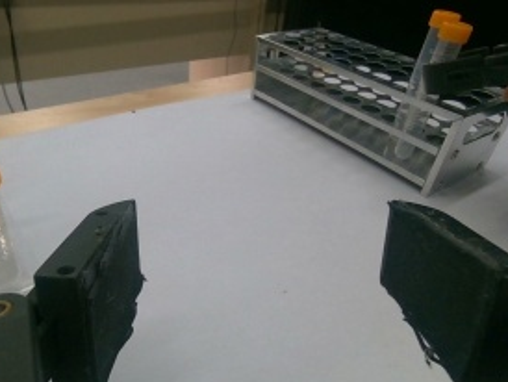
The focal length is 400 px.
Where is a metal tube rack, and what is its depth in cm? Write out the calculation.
Pixel: (349, 69)
Endpoints: (257, 66), (489, 153)
Size in pixels = sqrt((489 - 257)**2 + (153 - 66)**2) = 248 px
Physical size ~ 25.3 cm
Distance from the camera = focal length * physical size / size in pixels = 400 * 25.3 / 248 = 40.8 cm
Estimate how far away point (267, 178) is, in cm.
35.0
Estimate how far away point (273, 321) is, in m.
0.230
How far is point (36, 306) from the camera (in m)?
0.071
